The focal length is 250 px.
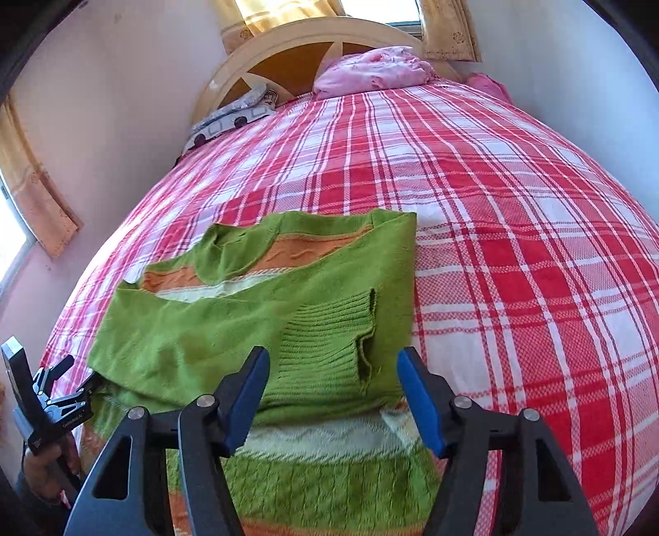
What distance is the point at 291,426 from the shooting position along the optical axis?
13.9cm

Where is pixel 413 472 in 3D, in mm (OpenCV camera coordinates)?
(43, 100, 101)

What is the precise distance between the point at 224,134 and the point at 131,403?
1.419 meters

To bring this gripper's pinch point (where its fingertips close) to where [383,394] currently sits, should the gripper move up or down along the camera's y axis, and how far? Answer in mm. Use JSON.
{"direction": "down", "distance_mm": 23}

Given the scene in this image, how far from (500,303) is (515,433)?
129 millimetres

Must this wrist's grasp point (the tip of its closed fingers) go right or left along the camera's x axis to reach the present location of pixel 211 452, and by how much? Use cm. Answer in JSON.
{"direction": "left", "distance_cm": 3.3}

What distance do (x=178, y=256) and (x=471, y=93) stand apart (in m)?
1.021

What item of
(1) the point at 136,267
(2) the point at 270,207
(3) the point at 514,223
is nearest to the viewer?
(3) the point at 514,223

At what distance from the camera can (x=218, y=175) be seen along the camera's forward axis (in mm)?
575

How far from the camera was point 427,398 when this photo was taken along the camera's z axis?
0.075 meters

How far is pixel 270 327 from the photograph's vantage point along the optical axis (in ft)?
0.603

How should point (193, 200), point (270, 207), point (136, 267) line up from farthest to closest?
point (193, 200) > point (136, 267) > point (270, 207)

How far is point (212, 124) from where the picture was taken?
44.08 inches

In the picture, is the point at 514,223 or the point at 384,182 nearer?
the point at 514,223

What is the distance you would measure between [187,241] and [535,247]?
473mm

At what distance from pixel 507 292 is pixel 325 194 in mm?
250

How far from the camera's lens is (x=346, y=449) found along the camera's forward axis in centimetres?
12.1

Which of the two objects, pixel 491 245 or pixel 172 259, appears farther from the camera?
pixel 172 259

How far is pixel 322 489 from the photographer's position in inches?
4.22

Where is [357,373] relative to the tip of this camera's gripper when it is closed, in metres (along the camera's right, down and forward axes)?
(0.013, 0.013, 0.003)

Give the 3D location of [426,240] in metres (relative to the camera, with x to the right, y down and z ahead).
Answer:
(0.088, -0.040, 0.222)

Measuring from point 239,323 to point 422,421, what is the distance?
164 mm

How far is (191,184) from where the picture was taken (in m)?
0.623

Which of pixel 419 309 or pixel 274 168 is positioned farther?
pixel 274 168

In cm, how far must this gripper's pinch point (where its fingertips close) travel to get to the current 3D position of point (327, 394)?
2.5

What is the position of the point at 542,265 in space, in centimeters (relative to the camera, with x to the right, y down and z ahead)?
(18.4, -1.6, 16.4)

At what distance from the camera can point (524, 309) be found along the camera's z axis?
0.149 meters
